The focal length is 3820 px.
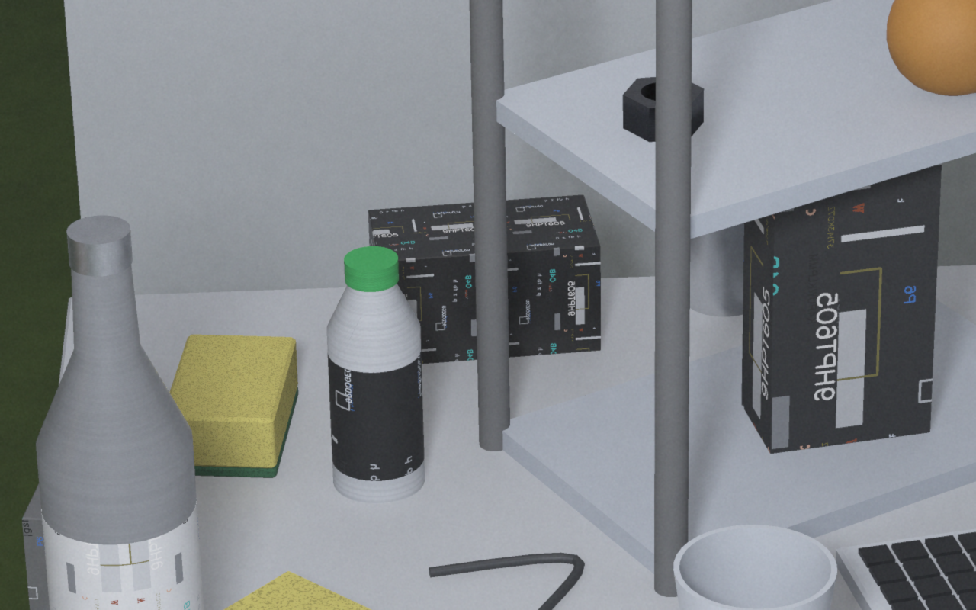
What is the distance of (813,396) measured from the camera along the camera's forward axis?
2162 millimetres

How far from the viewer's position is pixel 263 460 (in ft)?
7.151

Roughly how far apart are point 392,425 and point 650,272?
0.570 meters

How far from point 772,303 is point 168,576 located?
433 mm

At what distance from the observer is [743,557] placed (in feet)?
6.441

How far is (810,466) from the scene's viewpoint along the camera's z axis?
216.2cm

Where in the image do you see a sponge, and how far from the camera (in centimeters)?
(237, 402), 218.5 centimeters

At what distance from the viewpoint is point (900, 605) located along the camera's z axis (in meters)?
2.026

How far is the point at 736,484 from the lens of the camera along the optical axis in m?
2.145

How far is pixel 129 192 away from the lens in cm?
262.8

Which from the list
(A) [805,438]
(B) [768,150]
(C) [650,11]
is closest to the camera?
(B) [768,150]

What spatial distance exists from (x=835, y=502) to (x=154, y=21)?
2.222ft

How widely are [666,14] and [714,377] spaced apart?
15.64 inches

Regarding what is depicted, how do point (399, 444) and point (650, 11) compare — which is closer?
point (399, 444)

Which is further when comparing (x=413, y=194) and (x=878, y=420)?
(x=413, y=194)

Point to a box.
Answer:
(842, 316)

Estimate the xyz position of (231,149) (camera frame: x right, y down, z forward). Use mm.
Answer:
(-176, -107, 2616)

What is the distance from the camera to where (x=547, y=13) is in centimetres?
257.7

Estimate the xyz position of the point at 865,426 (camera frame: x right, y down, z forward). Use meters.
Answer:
(0.215, 0.069, 2.179)
